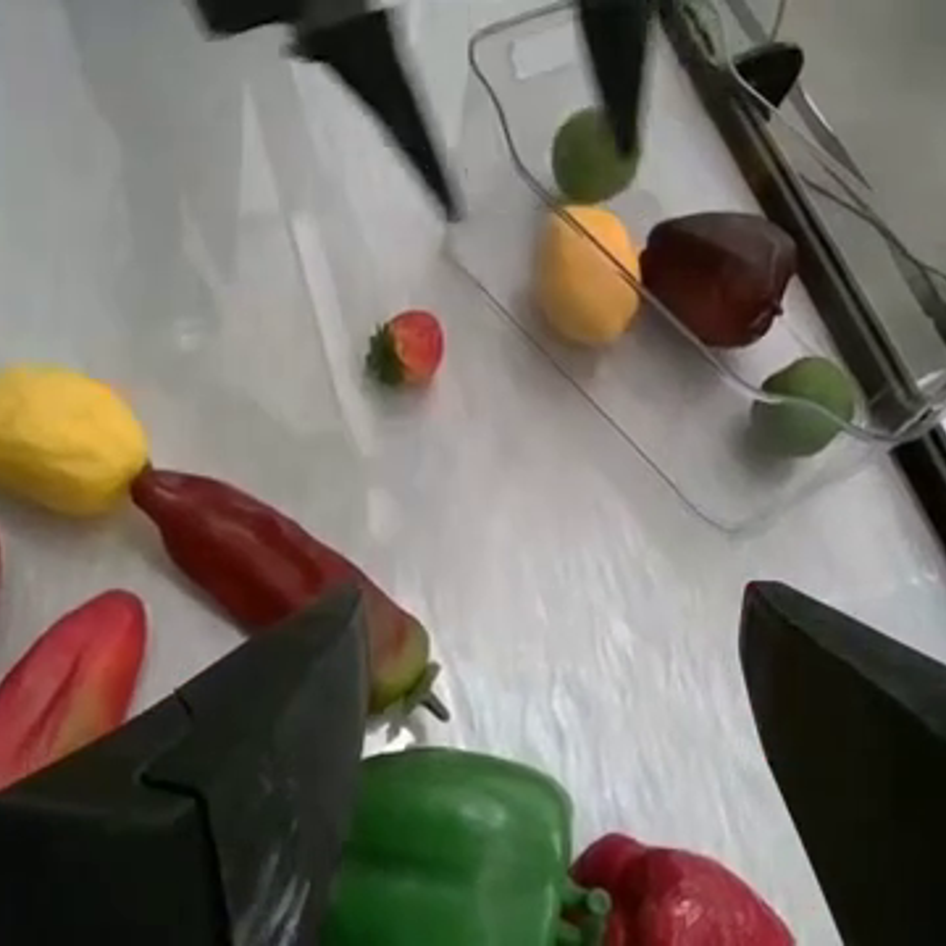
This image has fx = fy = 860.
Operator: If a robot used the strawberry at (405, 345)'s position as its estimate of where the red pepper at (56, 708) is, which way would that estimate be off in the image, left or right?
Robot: right
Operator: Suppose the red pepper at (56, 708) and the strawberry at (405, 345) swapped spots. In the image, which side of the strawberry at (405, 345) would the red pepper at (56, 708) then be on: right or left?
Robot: right
